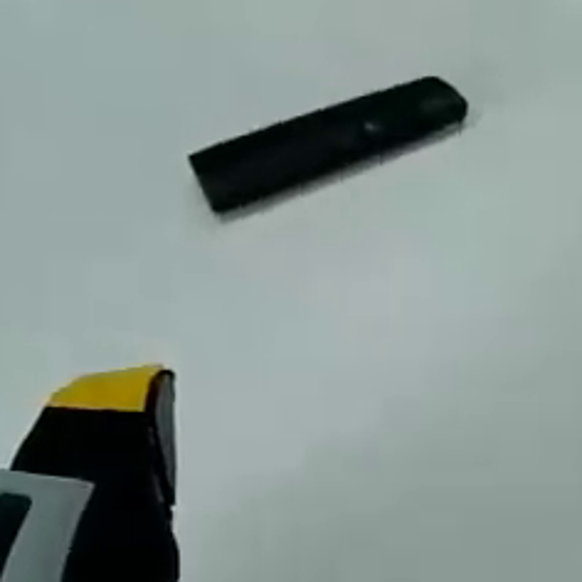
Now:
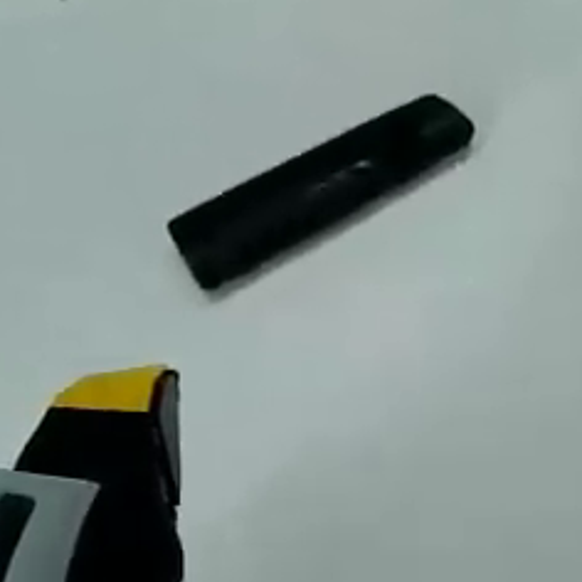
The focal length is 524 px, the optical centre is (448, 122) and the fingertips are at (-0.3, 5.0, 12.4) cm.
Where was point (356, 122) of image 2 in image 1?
[363, 92]
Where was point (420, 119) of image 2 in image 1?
[421, 96]
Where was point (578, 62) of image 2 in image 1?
[573, 67]
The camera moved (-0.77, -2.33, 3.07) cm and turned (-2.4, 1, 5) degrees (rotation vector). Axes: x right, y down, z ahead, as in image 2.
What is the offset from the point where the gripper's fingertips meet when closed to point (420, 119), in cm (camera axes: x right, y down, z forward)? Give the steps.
Match in image 1: (421, 96)
Lens distortion: small
With the camera's turn undone = (421, 96) rotated by (2.4, -1, -5) degrees = (409, 77)
Shift in y = 77 − 119 = -42 px
Pixels from centre = 77 − 122 = -45 px
Depth = (focal length × move down − pixels from centre × move ahead) ÷ shift = (524 × (-2.33) − (-45) × 3.07) ÷ (-42) = (-1220.92 − (-138.15)) ÷ (-42) = -1082.77 ÷ (-42) = 25.8 cm
Right of the camera = (x − centre x) × depth ÷ focal length = (420 − 448) × 25.8 ÷ 524 = -1.4 cm
Down from the camera = (y − centre y) × depth ÷ focal length = (119 − 122) × 25.8 ÷ 524 = -0.1 cm
From the fingertips = (right, down, depth) − fingertips = (-1.4, -0.1, 25.8) − (-0.3, 5.0, 12.4) = (-1.1, -5.1, 13.4) cm
Would closing now pinch that exact spot? no
